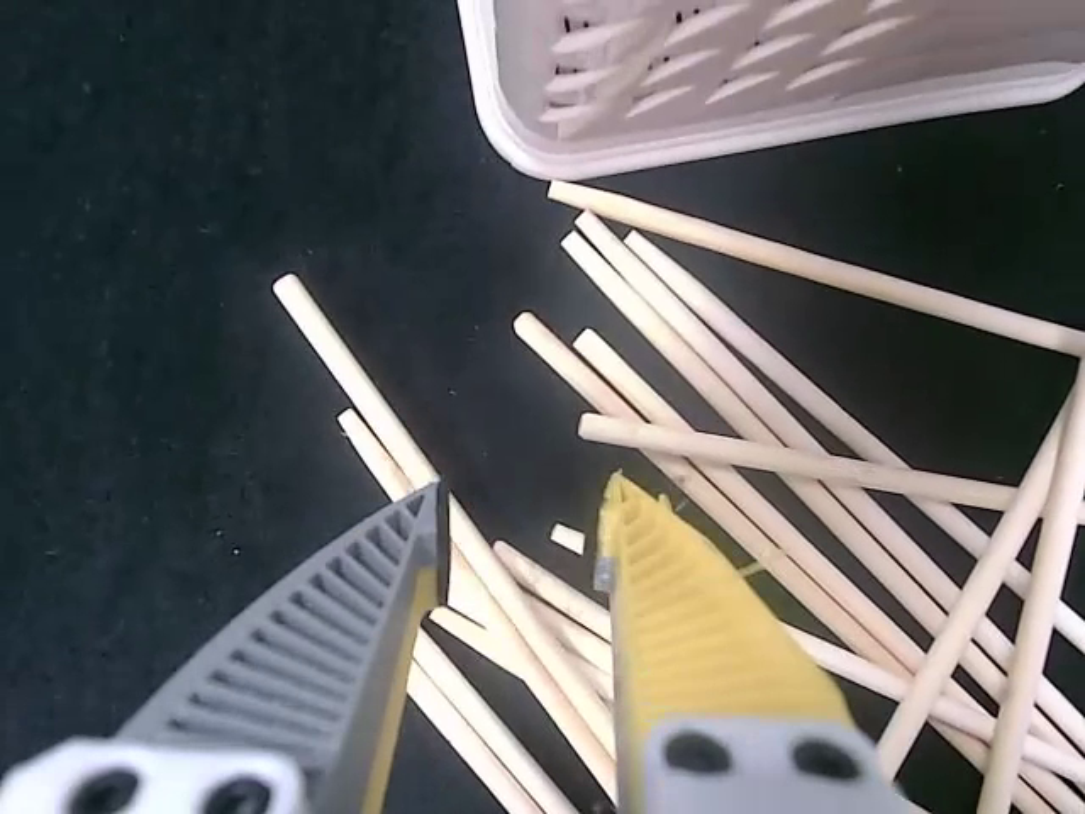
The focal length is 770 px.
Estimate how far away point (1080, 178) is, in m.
0.18
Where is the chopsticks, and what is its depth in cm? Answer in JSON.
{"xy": [763, 460], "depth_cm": 17.3}
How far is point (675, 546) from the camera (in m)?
0.12
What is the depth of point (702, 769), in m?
0.08
